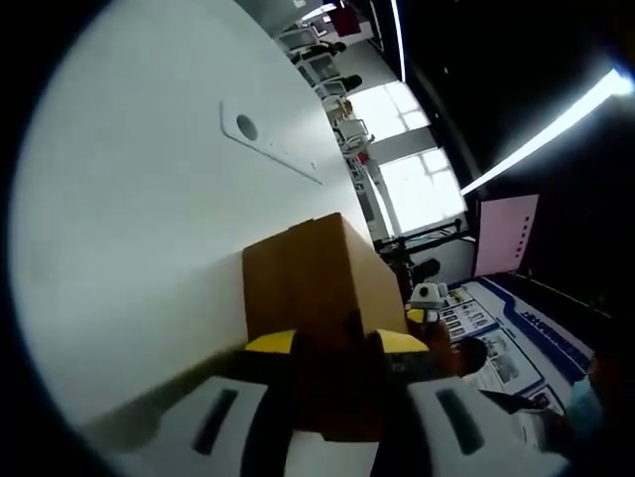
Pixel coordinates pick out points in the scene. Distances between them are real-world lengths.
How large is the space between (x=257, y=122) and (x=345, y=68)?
5.907m

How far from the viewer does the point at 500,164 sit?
198.5 cm

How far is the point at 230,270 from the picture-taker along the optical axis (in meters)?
0.144

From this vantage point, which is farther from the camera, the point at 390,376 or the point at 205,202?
the point at 205,202

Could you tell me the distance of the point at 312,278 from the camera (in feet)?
0.404

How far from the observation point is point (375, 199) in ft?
7.250

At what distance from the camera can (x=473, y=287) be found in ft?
12.307

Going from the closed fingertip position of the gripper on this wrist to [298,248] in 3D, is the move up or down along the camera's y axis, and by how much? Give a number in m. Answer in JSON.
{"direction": "up", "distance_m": 0.045}

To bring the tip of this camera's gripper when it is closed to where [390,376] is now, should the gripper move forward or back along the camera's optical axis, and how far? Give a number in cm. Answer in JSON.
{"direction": "back", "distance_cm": 5.7}

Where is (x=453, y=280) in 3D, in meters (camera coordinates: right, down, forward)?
(2.909, 0.939, 4.309)

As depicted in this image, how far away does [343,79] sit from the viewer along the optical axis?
2.484 metres

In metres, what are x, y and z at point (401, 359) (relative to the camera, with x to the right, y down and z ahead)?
(0.031, 0.052, 0.078)

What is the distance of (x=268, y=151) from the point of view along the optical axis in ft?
0.827

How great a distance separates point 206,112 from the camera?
0.494ft

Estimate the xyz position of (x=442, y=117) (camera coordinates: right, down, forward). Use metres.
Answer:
(2.474, -2.759, 3.611)

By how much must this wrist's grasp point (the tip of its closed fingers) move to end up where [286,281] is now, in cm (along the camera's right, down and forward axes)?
(-2.6, -2.4, 0.6)

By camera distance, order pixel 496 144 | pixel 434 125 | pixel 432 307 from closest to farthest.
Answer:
pixel 432 307 → pixel 496 144 → pixel 434 125

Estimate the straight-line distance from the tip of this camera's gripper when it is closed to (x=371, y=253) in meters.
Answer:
0.080

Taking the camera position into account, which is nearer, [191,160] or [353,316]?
[353,316]

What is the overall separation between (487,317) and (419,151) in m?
3.881

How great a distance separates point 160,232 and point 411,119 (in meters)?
5.577

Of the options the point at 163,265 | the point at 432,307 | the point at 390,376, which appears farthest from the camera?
the point at 432,307

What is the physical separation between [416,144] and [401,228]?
6.844 ft

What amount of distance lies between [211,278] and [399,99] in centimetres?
582.8

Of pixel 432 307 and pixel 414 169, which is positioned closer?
pixel 432 307

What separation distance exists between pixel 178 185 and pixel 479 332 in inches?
120.55

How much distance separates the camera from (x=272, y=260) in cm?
14.0
